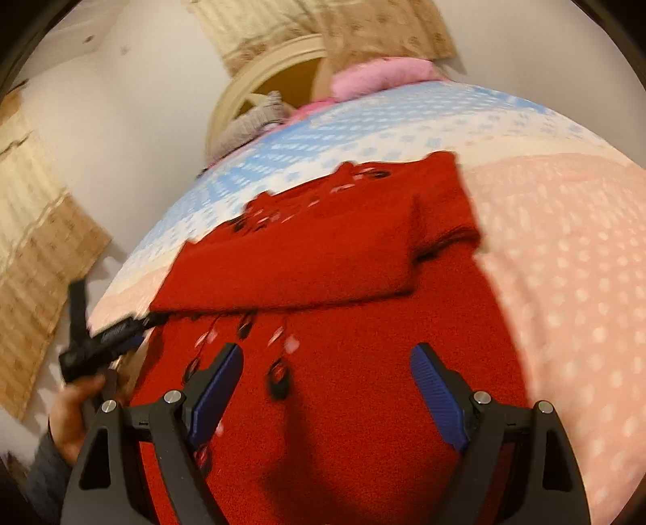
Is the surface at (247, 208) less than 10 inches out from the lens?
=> nope
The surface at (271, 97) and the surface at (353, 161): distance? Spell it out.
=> fifty-nine inches
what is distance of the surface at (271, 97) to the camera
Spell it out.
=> fifty-two inches
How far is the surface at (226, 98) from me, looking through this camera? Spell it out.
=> fifty-three inches
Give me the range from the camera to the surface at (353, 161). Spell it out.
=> thirteen inches
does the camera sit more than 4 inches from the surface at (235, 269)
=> yep
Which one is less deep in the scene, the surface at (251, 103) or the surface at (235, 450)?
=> the surface at (235, 450)
